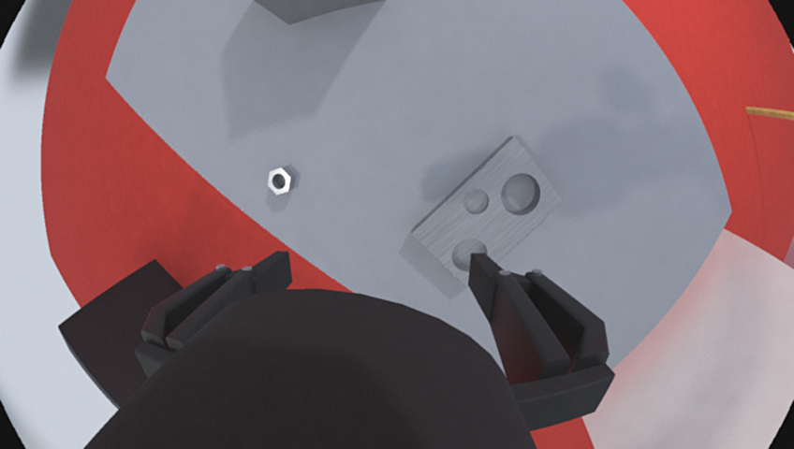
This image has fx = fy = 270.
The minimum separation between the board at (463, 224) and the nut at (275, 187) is 13.3 centimeters.
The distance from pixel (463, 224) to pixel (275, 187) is 19.6 centimeters.
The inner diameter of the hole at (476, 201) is 2.5 centimeters.
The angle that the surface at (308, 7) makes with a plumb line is 0°.
